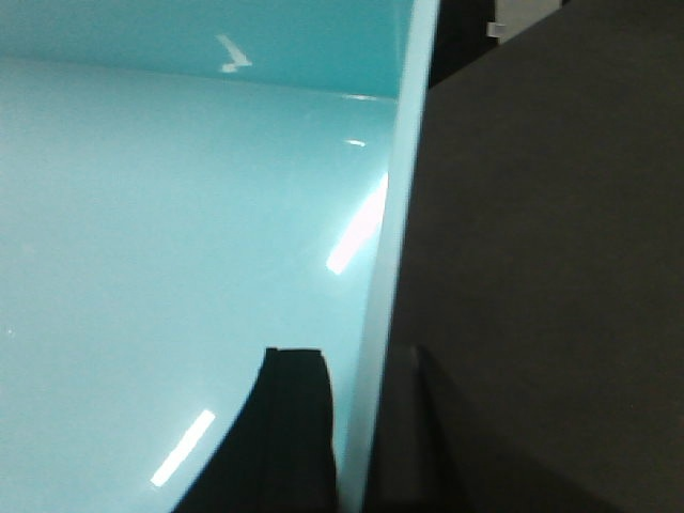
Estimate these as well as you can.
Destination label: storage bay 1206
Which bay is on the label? Storage bay 1206
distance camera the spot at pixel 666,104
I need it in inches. 25.5 inches
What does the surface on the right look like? It is a plain, dark grey-brown surface.
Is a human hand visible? No
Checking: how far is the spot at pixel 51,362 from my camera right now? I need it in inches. 7.7 inches
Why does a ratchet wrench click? A spring-loaded pawl slips over gear teeth as the handle swings back.
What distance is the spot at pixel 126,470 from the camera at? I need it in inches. 7.0 inches
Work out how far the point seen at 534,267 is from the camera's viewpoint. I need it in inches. 20.2 inches
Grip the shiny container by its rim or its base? Rim
